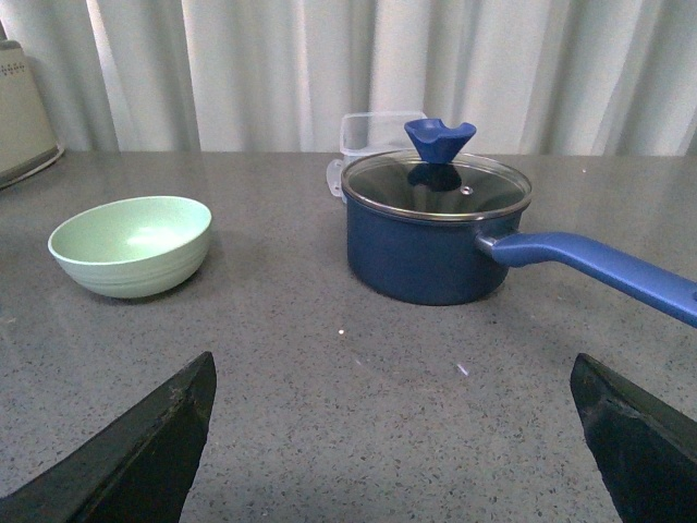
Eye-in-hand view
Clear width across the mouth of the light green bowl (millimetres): 125
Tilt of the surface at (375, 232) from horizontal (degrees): 84
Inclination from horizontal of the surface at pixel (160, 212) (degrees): 77
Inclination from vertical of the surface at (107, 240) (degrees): 26
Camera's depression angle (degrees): 30
